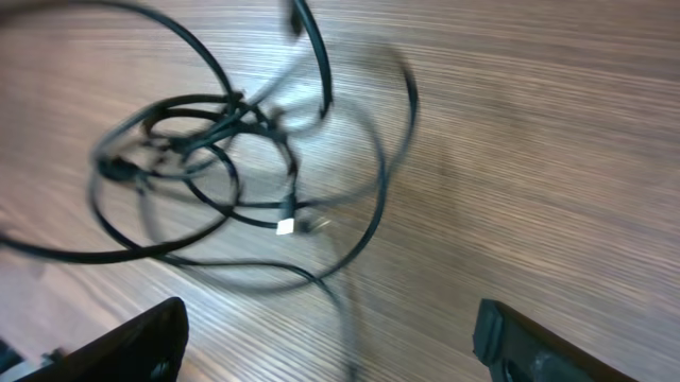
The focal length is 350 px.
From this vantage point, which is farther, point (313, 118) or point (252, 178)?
point (252, 178)

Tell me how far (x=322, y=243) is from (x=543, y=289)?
0.607ft

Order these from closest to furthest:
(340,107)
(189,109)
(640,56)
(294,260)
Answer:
(640,56), (340,107), (294,260), (189,109)

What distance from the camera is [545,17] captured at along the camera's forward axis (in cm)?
25.2

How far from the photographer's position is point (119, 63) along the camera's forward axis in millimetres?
451

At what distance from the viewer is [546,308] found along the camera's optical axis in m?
0.254

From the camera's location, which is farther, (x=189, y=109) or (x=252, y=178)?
(x=189, y=109)

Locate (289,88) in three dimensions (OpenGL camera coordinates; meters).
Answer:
(-0.047, 0.101, -0.344)

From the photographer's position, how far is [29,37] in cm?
54.1

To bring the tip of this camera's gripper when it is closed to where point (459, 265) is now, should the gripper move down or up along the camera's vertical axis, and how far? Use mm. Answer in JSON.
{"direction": "down", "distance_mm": 27}

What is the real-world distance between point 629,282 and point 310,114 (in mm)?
282

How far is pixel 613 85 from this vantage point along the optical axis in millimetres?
236

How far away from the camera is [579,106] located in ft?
0.800

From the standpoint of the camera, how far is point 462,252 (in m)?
0.278

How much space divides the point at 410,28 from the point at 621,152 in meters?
0.183

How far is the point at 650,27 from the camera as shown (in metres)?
0.228

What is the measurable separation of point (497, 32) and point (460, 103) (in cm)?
5.9

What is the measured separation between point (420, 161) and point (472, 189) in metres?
0.047

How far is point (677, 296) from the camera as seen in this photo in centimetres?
22.3

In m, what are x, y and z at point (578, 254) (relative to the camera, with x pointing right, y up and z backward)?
(0.174, -0.046, -0.245)

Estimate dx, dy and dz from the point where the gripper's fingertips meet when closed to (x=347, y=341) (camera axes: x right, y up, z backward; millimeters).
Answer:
(11, -106, -225)

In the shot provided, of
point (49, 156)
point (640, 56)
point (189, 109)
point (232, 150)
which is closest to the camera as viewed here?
point (640, 56)

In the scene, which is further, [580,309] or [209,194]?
[209,194]

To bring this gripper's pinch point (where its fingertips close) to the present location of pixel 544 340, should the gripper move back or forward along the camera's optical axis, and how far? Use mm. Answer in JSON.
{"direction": "back", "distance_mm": 25}

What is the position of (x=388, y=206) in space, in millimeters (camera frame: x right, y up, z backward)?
(45, -14, -303)

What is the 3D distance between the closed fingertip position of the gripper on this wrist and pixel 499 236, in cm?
21.4

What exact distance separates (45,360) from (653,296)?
2.393 feet
